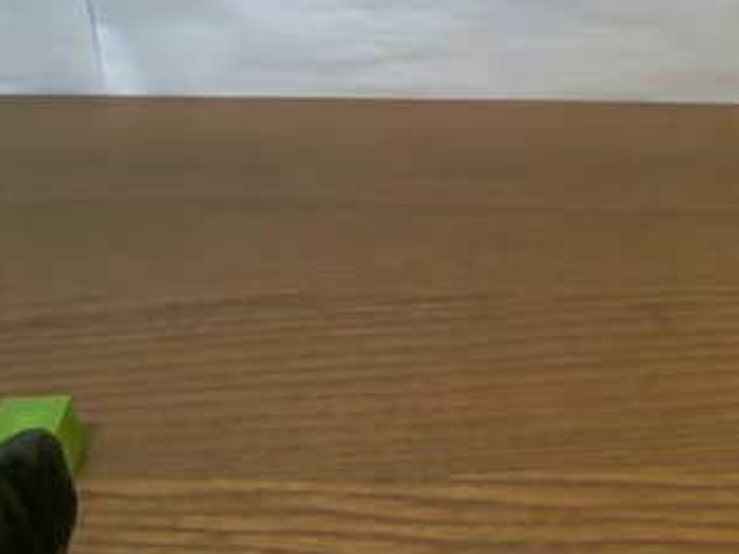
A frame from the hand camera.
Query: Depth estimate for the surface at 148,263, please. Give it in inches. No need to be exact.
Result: about 18 in
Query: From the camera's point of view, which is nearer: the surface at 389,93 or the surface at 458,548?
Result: the surface at 458,548
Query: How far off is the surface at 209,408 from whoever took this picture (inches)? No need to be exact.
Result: about 14 in
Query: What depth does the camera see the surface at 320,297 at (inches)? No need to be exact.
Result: about 17 in
